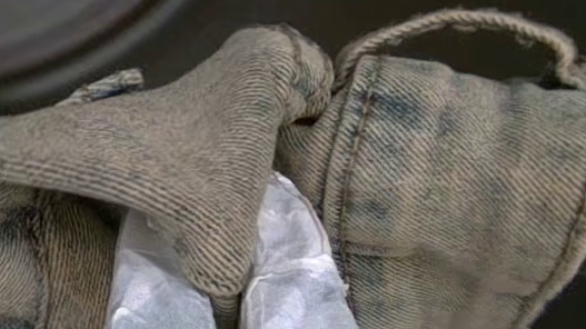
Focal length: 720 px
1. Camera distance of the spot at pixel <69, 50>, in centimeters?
63.5 centimeters
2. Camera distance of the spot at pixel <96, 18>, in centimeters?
64.3 centimeters
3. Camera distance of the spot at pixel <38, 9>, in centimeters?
63.2 centimeters
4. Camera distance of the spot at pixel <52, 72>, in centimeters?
62.8 centimeters
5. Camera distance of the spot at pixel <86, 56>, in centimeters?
63.6 centimeters
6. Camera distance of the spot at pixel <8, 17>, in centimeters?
62.4 centimeters
